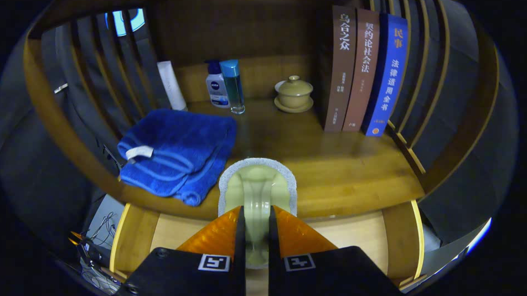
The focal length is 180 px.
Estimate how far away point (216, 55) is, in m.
0.388
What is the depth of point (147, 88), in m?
0.344
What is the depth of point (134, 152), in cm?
23.4
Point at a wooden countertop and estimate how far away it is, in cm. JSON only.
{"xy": [342, 174], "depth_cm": 25.3}
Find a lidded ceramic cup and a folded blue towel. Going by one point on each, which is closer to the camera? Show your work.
Lidded ceramic cup: at (294, 94), depth ≈ 35.1 cm
Folded blue towel: at (179, 149), depth ≈ 24.2 cm
Comparison: 24.2 < 35.1
Answer: folded blue towel
